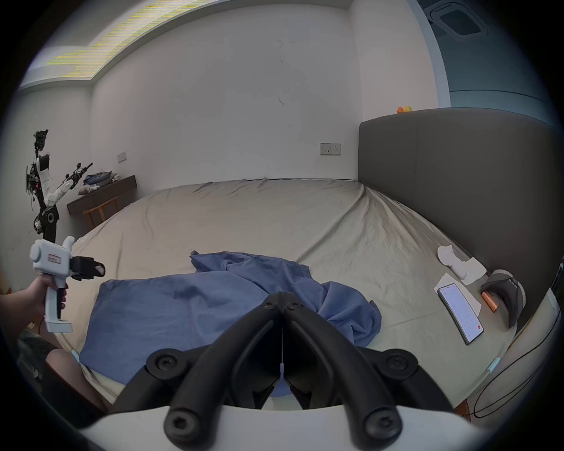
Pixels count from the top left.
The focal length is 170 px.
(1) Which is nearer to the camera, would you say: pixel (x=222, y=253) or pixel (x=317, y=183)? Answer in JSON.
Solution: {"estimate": "pixel (x=222, y=253)"}
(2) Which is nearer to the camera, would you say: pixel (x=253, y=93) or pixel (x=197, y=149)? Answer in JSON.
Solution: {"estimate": "pixel (x=253, y=93)"}
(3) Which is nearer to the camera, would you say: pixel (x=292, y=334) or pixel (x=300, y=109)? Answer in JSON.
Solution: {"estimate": "pixel (x=292, y=334)"}
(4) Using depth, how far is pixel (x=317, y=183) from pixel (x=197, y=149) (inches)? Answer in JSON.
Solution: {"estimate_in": 42}
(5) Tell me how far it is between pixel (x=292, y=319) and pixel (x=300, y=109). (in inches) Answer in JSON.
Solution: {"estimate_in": 56}
